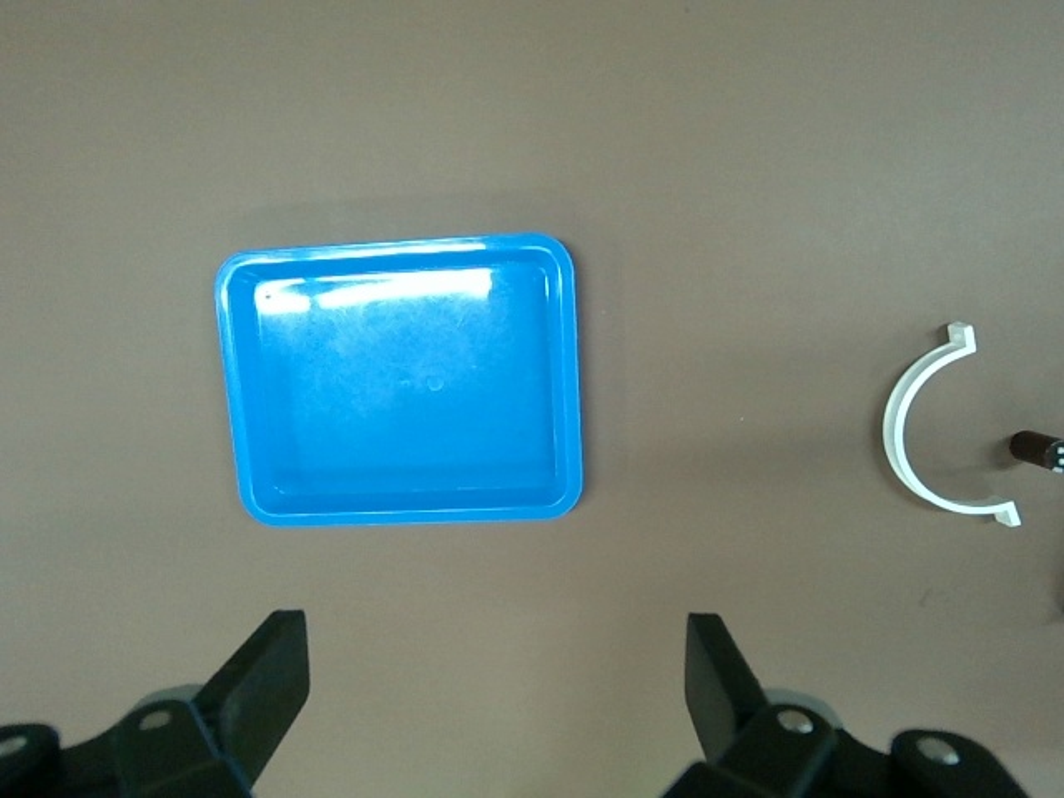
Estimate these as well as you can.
Query: how wide the blue tray at pixel x=404, y=381 is?
Result: 33.2 cm
